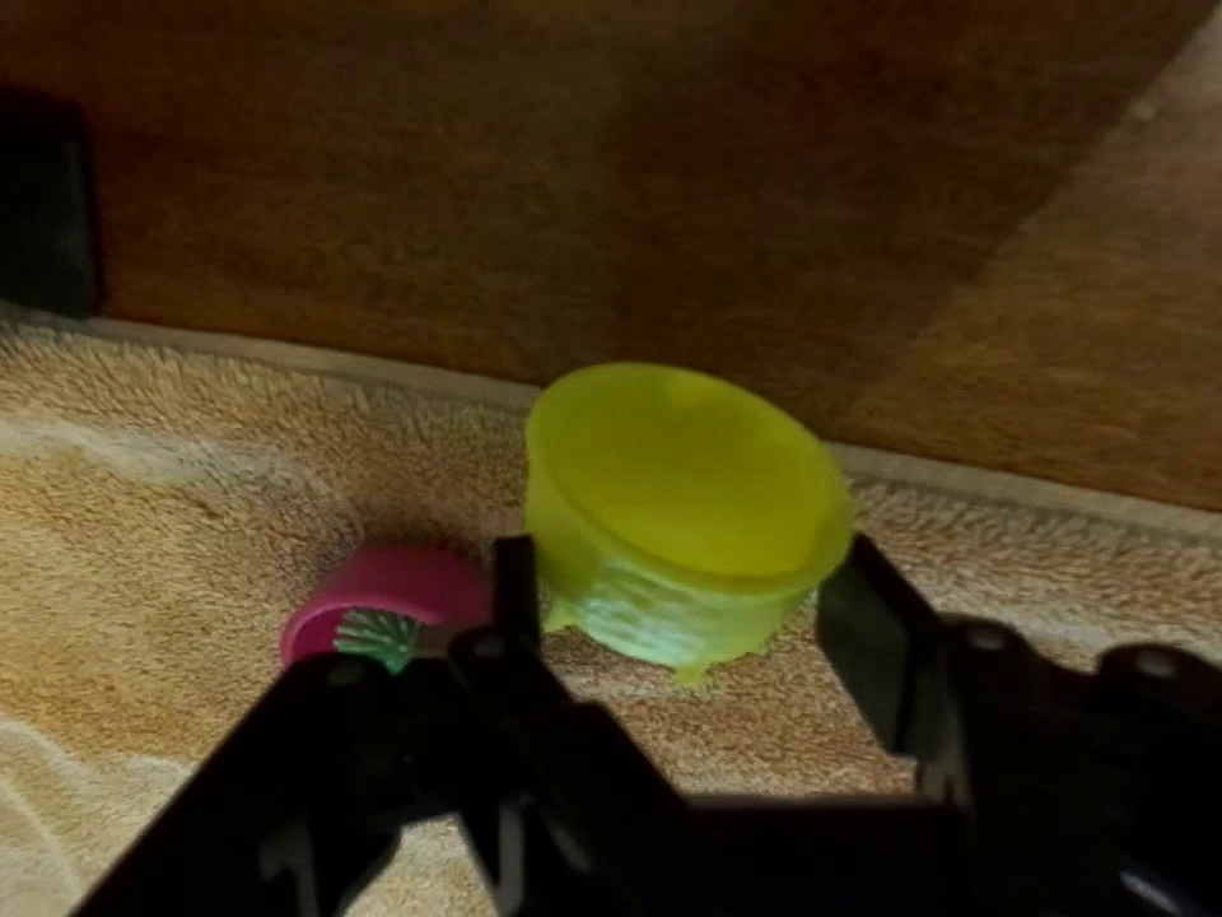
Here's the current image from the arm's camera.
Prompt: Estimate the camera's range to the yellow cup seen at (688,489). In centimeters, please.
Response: 15.2 cm

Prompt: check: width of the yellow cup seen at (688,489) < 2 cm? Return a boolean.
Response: false

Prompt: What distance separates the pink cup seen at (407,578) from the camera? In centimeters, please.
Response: 23.8 cm

